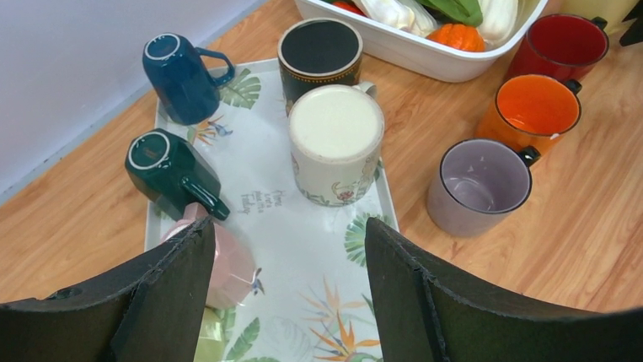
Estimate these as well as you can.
For the dark green mug located at (x=173, y=175) to get to the leaf-print tray located at (x=302, y=330), it must be dragged across the image to the right.
In image terms, the vertical direction the pink mug located at (x=234, y=267) must move to reach the leaf-print tray located at (x=302, y=330) is down.
In image terms, the vertical direction the handle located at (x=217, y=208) must move to reach the leaf-print tray located at (x=302, y=330) is down.
Vertical direction of the dark green mug located at (x=173, y=175) from the pink mug located at (x=234, y=267) in the frame: up
